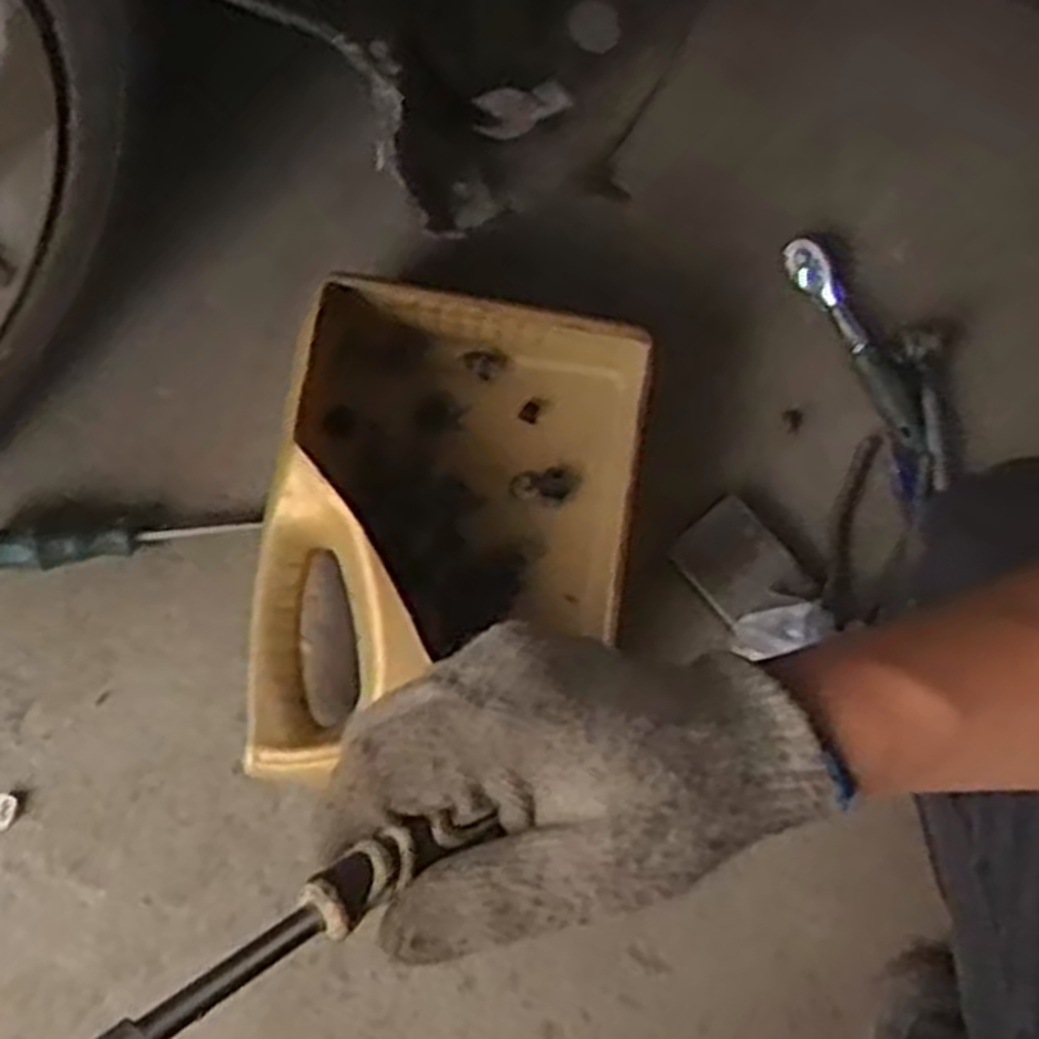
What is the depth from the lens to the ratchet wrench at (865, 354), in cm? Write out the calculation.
Edge pixels: (791, 241), (925, 448)
Real size across the view ~ 16.0 cm
Size in pixels = sqrt((925 - 791)**2 + (448 - 241)**2) = 247 px
Focal length ~ 1190 px
Distance from the camera = focal length * real size / size in pixels = 1190 * 16.0 / 247 = 77.1 cm
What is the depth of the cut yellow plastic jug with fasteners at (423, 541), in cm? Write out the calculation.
Edge pixels: (388, 281), (316, 785)
Real size across the view ~ 30.2 cm
Size in pixels = sqrt((388 - 316)**2 + (785 - 281)**2) = 509 px
Distance from the camera = focal length * real size / size in pixels = 1190 * 30.2 / 509 = 70.6 cm
